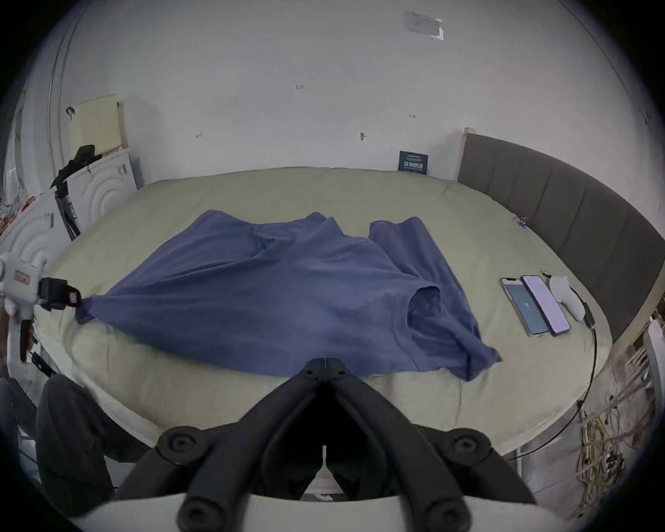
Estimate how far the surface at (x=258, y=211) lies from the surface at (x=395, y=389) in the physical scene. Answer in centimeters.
50.0 centimeters
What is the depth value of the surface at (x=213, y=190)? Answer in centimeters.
71.3 centimeters
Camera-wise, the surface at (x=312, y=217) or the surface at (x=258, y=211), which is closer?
The surface at (x=312, y=217)
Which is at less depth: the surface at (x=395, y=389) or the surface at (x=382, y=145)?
The surface at (x=395, y=389)
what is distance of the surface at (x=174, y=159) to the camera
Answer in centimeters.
98.4 centimeters
